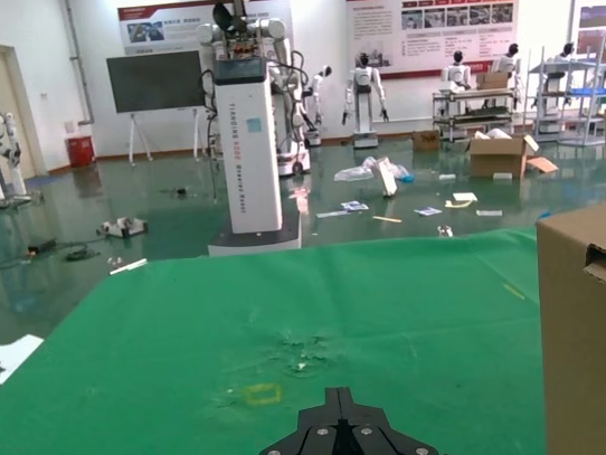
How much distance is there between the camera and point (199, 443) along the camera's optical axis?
38.4 centimetres

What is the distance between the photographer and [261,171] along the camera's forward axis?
2296mm

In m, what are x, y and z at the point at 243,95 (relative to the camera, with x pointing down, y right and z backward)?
(-0.656, -0.297, -2.200)

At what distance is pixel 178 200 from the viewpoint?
4603 millimetres

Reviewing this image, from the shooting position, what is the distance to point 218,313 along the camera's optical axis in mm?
608

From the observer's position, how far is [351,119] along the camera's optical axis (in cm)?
634.8

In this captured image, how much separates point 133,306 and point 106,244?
3.108 m

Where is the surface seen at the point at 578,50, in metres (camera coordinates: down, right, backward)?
(-2.313, 3.609, -5.708)

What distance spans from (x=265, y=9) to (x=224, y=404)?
6330 mm

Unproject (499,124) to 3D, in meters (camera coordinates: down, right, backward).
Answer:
(-1.286, 2.454, -5.470)

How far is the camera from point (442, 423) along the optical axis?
384mm

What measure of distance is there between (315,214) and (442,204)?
42.58 inches

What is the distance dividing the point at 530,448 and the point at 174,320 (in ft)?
1.446

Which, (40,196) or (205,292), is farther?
(40,196)

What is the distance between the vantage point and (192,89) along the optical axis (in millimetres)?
6128

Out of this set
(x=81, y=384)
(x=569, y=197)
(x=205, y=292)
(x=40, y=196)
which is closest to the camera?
(x=81, y=384)

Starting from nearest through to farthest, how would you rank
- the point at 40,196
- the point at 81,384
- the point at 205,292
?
1. the point at 81,384
2. the point at 205,292
3. the point at 40,196

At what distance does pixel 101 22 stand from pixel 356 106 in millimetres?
3724

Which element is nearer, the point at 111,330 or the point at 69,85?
the point at 111,330

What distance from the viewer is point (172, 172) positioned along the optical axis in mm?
5888

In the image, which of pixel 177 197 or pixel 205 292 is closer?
pixel 205 292

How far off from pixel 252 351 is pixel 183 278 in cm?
25.7

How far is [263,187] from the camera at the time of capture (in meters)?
2.320
